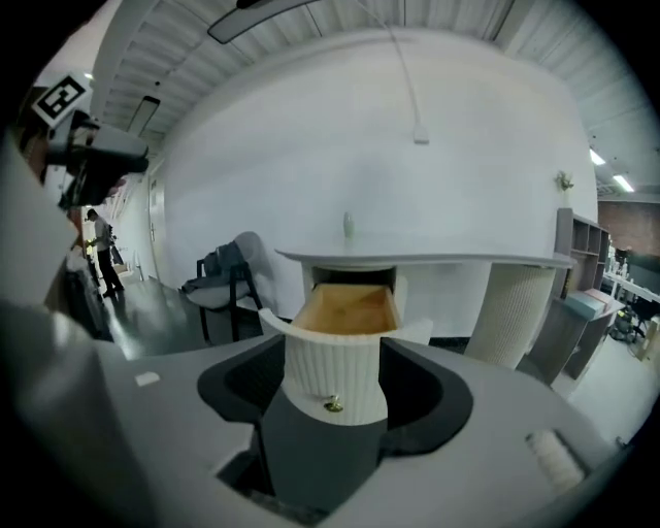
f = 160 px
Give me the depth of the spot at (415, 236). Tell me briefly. Estimated at 80.1 cm.
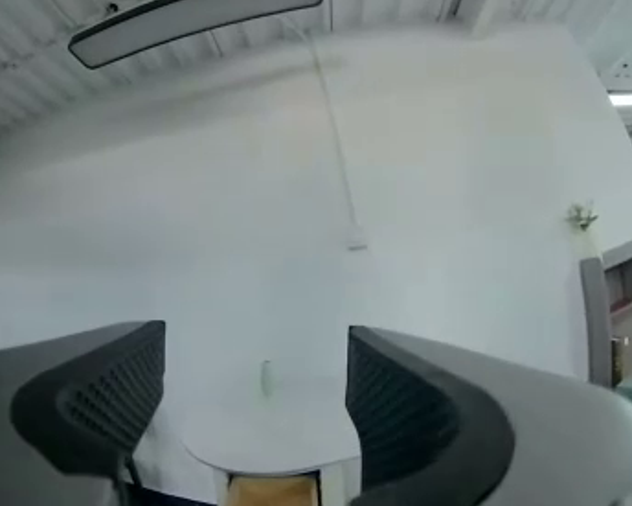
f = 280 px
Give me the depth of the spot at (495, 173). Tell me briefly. Estimated at 130.2 cm.
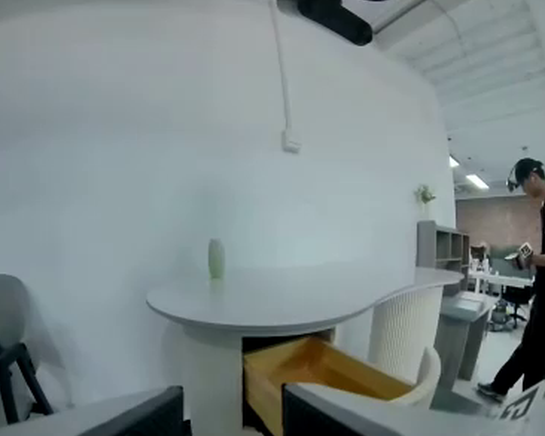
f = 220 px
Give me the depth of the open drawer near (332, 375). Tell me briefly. Estimated at 41.9 cm.
